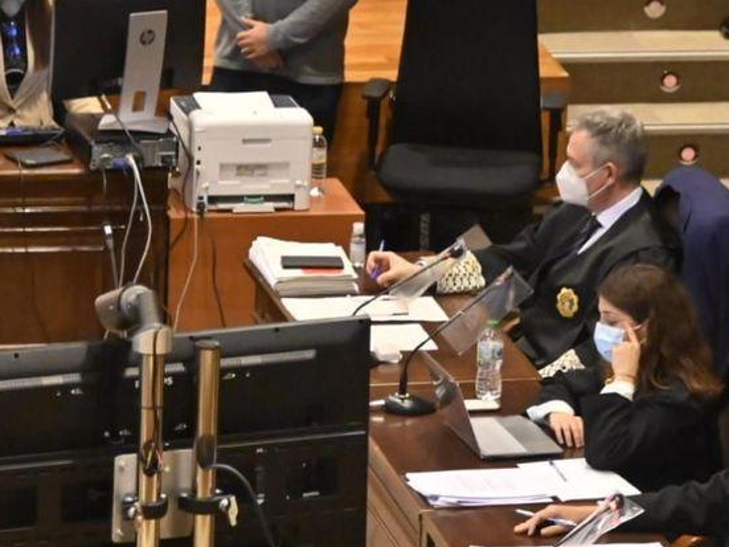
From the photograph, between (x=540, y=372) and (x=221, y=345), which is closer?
(x=221, y=345)

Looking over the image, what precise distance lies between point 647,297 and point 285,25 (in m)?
5.87

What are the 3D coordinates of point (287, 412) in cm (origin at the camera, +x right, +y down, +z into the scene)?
(-13, 23, 830)

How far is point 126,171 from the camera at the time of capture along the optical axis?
15982mm

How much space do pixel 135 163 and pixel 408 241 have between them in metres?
2.94

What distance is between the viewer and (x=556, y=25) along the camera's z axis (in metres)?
20.9

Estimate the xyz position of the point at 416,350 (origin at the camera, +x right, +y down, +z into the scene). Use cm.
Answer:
(12, 18, 1212)

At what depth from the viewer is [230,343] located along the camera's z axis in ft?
26.7

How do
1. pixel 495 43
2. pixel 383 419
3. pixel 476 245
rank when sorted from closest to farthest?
1. pixel 383 419
2. pixel 476 245
3. pixel 495 43

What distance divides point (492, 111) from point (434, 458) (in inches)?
257

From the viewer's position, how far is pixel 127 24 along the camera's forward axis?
15.7 metres

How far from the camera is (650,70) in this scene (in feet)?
66.8

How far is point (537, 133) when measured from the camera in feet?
59.0

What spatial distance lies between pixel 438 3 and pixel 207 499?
10.3 metres

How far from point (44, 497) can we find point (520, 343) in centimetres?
635

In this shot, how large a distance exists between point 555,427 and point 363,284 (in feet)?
8.60

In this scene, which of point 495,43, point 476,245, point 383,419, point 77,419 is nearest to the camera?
point 77,419

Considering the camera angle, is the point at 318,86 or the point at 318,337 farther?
the point at 318,86

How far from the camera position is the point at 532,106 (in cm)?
1792

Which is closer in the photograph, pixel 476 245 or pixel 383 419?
pixel 383 419

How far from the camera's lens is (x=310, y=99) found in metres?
17.9

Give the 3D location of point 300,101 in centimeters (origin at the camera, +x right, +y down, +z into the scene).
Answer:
(-23, -61, 1792)

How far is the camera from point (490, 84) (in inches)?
705
